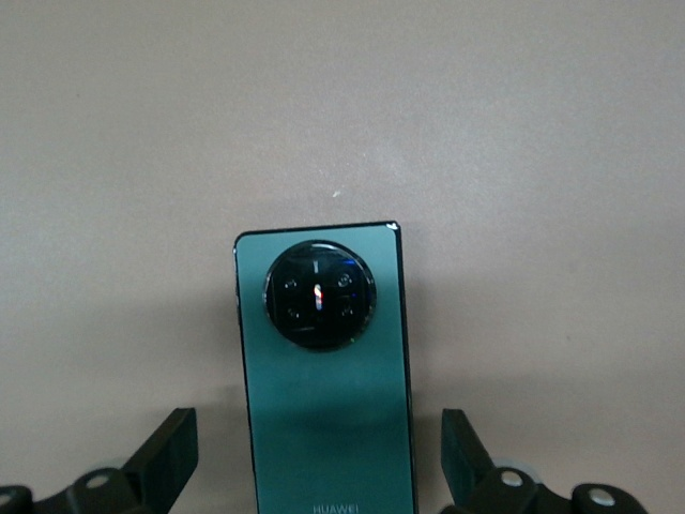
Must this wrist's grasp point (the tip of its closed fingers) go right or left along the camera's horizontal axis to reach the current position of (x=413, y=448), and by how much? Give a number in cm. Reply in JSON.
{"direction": "right", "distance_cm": 3.9}

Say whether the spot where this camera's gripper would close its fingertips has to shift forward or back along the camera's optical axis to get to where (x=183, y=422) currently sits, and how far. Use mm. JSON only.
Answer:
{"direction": "back", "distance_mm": 26}

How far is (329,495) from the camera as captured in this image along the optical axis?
17.4cm

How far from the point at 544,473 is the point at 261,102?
208 mm

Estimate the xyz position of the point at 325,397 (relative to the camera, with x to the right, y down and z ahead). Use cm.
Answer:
(-0.8, 5.7, 17.2)

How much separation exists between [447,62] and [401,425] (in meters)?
0.156

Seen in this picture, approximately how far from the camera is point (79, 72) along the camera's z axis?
18.3 cm

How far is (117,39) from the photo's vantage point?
18.2 cm

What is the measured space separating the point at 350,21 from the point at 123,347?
17.7 cm

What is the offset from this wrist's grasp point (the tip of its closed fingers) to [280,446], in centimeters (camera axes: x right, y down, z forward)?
(-1.7, 1.5, 1.0)

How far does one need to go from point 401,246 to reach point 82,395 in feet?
0.525

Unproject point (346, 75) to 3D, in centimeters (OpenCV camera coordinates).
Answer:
(0.0, -8.1, 18.0)

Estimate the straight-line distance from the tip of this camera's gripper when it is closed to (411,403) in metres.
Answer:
0.039

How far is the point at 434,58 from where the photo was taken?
179 millimetres

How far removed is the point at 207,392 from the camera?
18.8 centimetres

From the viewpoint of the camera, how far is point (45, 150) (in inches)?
7.27

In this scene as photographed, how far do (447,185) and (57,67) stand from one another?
0.181 m

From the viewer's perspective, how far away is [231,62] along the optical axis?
0.593 feet

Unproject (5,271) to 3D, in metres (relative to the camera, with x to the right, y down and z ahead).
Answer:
(-0.155, 0.004, 0.188)

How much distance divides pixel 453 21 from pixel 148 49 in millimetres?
134

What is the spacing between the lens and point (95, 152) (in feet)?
0.604

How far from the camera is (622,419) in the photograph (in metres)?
0.182
